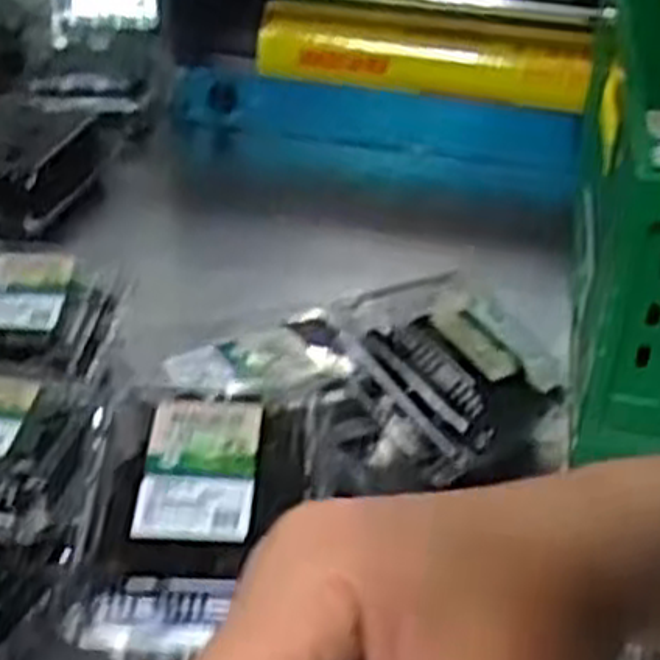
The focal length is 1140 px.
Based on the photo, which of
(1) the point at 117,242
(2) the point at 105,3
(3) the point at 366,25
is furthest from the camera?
(2) the point at 105,3

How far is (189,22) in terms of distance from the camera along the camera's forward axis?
1302 mm

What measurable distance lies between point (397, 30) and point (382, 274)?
0.272 meters

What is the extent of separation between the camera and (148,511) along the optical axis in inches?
22.35

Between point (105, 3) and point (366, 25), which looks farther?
point (105, 3)

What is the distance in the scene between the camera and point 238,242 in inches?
44.34

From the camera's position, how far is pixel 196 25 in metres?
1.317

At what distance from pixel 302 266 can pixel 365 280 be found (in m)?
0.063

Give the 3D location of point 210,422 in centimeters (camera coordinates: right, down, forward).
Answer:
(-6.4, 5.0, 61.8)

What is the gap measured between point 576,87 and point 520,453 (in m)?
0.623

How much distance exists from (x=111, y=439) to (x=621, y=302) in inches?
12.44

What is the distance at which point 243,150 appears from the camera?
118.3 centimetres

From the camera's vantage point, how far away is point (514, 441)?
0.753 metres

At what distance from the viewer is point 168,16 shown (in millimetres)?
1306

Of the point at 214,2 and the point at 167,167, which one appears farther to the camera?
the point at 214,2

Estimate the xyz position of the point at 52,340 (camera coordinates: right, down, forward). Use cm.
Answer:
(-18.6, 0.8, 77.6)

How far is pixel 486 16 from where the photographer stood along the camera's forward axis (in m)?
1.190

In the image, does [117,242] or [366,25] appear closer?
[117,242]

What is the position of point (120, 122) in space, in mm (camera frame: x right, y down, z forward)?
(-205, -202, 1152)

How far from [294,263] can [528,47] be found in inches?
13.70

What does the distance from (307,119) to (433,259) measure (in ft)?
0.641

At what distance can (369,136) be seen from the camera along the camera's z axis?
46.18 inches

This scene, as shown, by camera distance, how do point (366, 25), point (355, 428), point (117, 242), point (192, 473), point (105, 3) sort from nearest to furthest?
1. point (192, 473)
2. point (355, 428)
3. point (117, 242)
4. point (366, 25)
5. point (105, 3)
